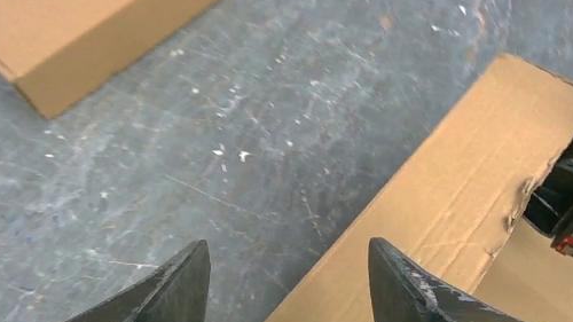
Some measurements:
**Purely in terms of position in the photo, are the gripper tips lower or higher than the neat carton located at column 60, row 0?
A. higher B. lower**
B

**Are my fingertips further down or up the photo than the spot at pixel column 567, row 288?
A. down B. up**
B

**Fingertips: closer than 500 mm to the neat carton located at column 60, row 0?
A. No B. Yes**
B

